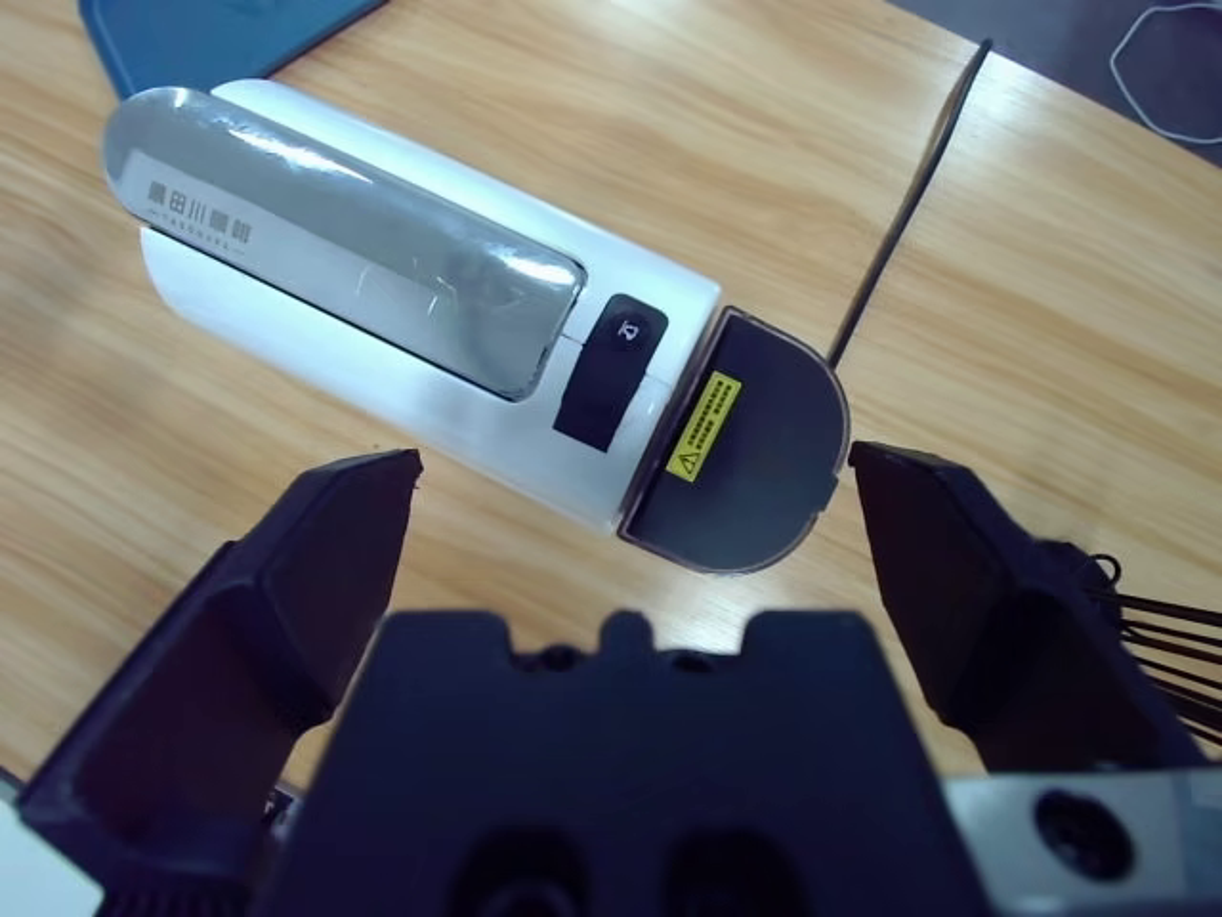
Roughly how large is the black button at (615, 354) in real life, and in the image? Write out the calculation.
Physical size ≈ 4.7 cm
Endpoints: (576, 437), (640, 303)
Size in pixels = √((640 − 576)² + (437 − 303)²) = 148 px
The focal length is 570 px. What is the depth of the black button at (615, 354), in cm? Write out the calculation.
Depth = focal length × physical size / size in pixels = 570 × 4.7 / 148 = 18.1 cm
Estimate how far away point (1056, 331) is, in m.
0.388
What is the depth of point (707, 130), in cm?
40.1
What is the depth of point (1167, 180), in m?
0.387
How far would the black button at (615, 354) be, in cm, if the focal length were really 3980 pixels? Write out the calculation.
Depth = focal length × physical size / size in pixels = 3980 × 4.7 / 148 = 126.4 cm
